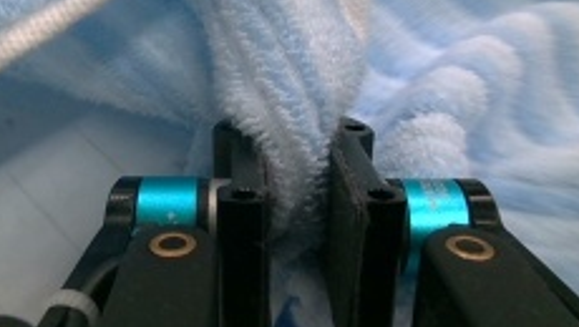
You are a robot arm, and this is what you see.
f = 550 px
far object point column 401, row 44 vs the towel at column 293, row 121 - Point column 401, row 44
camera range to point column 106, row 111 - 13.3 cm
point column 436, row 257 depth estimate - 7.1 cm
